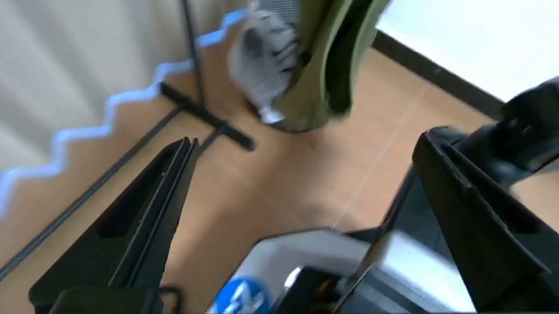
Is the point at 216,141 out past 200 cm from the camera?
no
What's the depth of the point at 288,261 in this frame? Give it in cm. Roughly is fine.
57 cm
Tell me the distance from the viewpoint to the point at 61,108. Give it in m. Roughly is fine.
0.82 m
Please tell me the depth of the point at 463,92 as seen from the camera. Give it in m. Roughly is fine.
1.19 m
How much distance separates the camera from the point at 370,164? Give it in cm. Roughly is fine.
101 cm
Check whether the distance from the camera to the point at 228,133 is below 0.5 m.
no
